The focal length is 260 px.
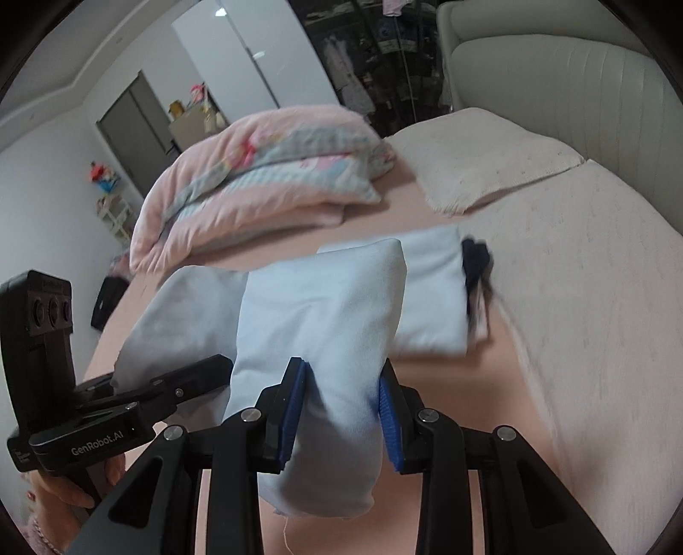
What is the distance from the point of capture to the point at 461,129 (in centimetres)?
70.0

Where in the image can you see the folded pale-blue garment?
(316, 325)

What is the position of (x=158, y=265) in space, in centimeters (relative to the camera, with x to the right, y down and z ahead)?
(-66.9, -11.2, 78.7)

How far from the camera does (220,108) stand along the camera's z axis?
142.6cm

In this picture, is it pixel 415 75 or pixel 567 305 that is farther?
pixel 415 75

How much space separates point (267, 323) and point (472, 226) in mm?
439

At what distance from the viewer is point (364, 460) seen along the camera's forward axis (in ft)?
0.329

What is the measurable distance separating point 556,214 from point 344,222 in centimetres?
53.3

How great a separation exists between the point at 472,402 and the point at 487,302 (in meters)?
0.156

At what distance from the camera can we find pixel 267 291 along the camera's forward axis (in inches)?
6.25

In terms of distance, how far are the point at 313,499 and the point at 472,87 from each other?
46.73 inches

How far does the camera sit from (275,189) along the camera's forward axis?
0.623m

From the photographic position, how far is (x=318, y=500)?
101mm

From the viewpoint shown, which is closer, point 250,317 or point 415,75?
point 250,317

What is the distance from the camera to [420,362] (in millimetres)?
373

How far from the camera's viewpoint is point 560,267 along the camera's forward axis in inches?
12.72

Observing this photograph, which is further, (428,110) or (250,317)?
(428,110)

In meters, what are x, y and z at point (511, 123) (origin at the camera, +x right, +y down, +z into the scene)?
(0.571, -0.580, 0.605)
